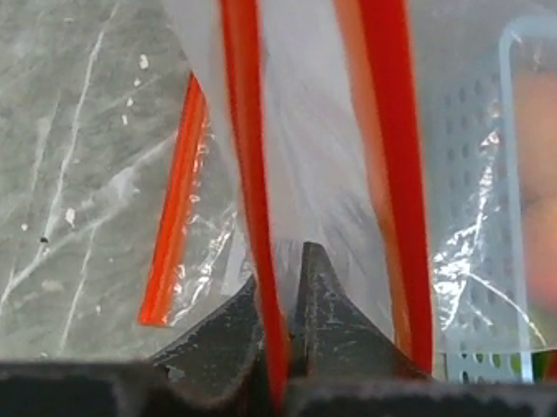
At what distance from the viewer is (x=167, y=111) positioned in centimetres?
32.3

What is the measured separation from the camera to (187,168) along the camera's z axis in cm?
32.2

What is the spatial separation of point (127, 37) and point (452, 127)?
169 millimetres

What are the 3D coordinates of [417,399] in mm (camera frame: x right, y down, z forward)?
(8, 10, 35)

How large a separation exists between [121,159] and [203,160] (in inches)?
1.56

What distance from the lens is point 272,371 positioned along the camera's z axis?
81 mm

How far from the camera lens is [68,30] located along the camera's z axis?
0.311m

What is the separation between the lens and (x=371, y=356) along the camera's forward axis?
84 mm

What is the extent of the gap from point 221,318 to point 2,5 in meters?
0.261

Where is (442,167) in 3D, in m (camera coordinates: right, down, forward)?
(0.085, -0.021, 0.327)

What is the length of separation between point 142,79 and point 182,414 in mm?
293

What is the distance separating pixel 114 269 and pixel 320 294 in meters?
0.219

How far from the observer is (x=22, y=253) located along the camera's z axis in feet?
0.983

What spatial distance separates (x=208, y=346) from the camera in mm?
89

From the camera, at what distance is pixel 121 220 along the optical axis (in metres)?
0.313

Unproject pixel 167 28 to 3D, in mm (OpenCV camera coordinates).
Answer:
(-56, -91, 325)

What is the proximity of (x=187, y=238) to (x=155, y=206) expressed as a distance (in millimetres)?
21

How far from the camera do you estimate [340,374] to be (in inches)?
3.06
